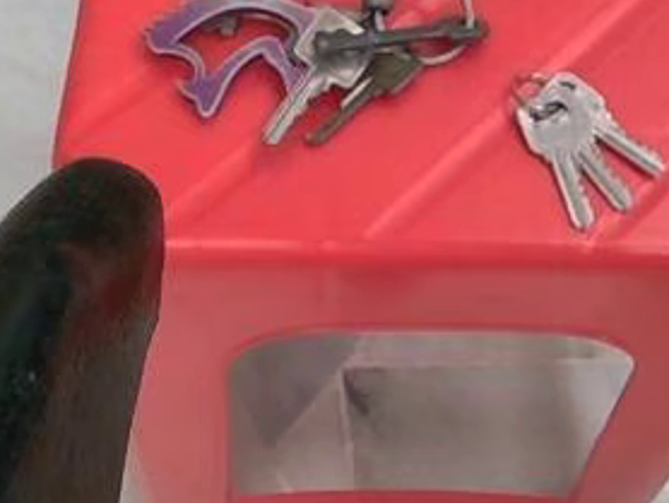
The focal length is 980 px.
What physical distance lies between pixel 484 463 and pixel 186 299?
1.440ft

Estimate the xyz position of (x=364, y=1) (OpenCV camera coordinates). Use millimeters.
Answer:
(10, -84, 324)

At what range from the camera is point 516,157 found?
1.000ft

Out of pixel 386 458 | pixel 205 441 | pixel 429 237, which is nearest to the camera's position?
pixel 429 237

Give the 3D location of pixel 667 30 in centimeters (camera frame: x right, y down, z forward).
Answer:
(11.4, -7.5, 32.7)

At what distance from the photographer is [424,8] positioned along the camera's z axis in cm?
32.8

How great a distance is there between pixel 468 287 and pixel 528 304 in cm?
2.3

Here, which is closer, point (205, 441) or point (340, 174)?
point (340, 174)

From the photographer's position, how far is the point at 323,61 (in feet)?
1.01

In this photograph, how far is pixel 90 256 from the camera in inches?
3.16

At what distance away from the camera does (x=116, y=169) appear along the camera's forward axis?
9.9 centimetres

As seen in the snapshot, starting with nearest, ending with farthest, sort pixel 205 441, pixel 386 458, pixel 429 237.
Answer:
pixel 429 237 → pixel 205 441 → pixel 386 458

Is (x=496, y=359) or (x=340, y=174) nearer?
(x=340, y=174)

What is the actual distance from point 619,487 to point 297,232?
30.1 cm

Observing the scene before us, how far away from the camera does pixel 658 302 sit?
1.024 feet

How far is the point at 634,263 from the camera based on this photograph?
0.962ft

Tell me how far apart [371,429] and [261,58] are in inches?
17.62

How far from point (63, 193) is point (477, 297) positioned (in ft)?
0.76

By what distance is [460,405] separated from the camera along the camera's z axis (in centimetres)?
72.5

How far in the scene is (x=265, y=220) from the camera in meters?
0.30

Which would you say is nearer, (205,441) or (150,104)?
(150,104)

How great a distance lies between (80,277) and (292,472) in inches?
25.51

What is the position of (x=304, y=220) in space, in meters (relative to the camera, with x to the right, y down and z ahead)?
(-0.009, -0.009, 0.297)
